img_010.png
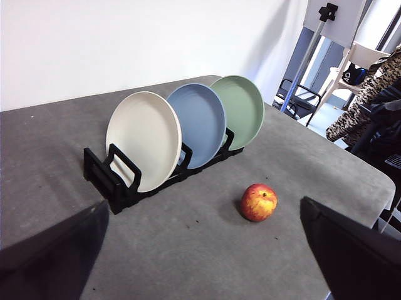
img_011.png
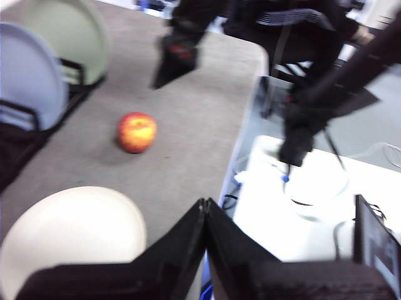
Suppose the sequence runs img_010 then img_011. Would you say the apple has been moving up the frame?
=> yes
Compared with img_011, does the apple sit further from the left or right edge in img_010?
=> left
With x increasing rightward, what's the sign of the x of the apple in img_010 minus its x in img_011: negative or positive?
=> positive
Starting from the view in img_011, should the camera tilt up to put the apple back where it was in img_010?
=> yes
